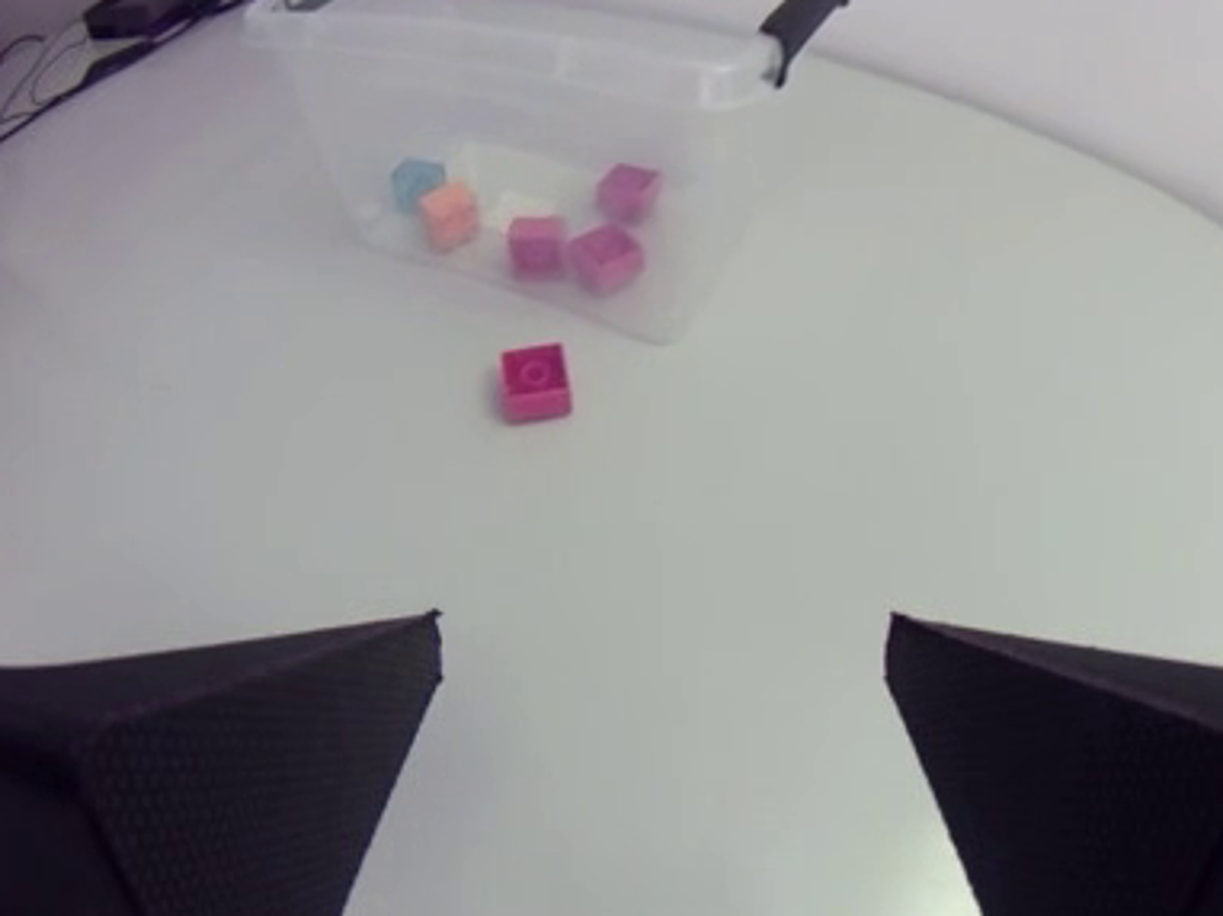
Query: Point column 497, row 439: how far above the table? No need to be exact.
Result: 0 centimeters
